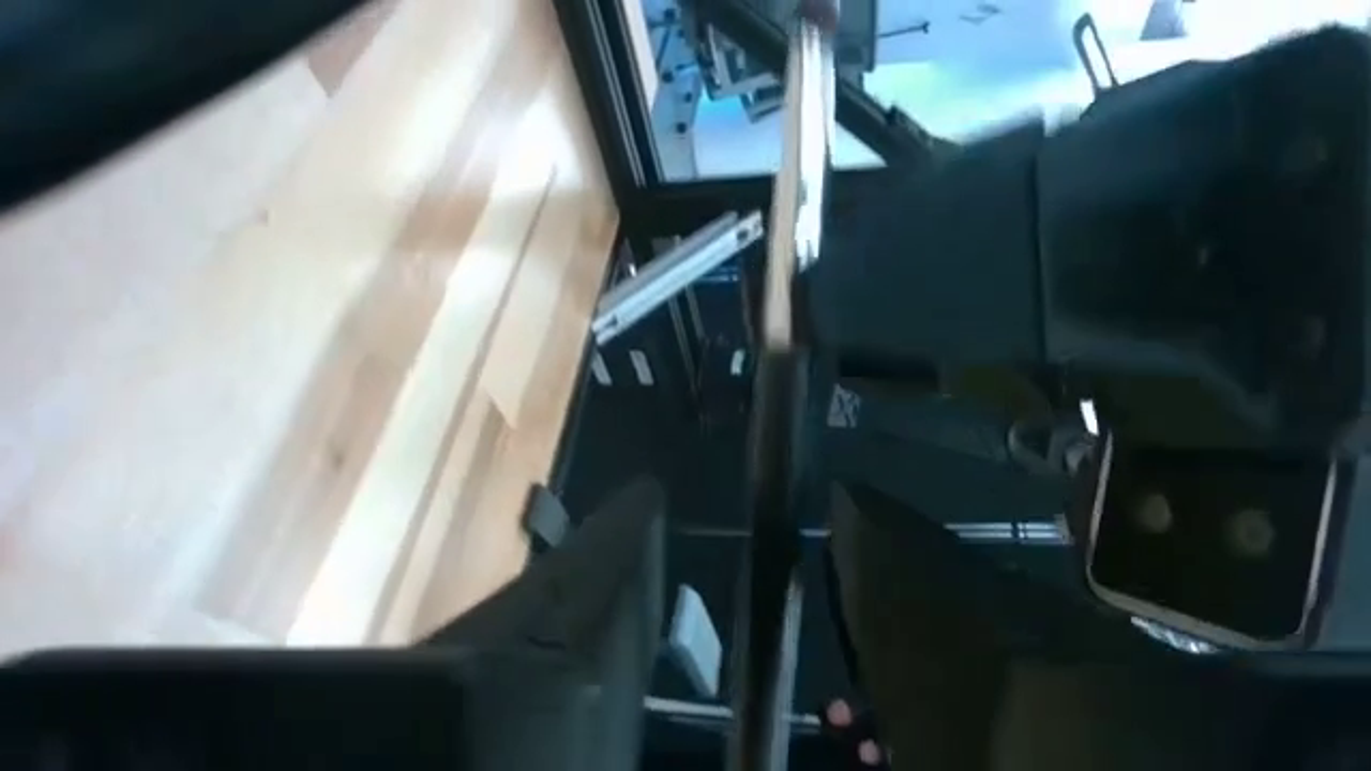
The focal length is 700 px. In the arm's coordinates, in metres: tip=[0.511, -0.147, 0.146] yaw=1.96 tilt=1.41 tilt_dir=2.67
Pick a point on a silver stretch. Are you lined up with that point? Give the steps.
Silver stretch: at (789, 236)
Spot straight below the gripper: (17, 544)
Offset right in the picture ~ -0.021 m (measured in the arm's xy plane; from this camera angle, the point appears right of the landing spot)
Offset up in the picture ~ 0.037 m
Picture right, in the arm's axes = (cos(yaw), sin(yaw)) = (cos(1.96), sin(1.96)) = (-0.379, 0.925)
Picture up, in the arm's axes = (-sin(yaw), cos(yaw)) = (-0.925, -0.379)
Move = offset right * picture right + offset up * picture up = -0.021 * (-0.379, 0.925) + 0.037 * (-0.925, -0.379) = (-0.026, -0.033) m
Target = tip + move = (0.511, -0.147) + (-0.026, -0.033) = (0.485, -0.180) m
Length of the move = sqrt((-0.026)**2 + (-0.033)**2) = 0.042 m
Lined up (within 0.02 m)? 0.042 >= 0.02, so no
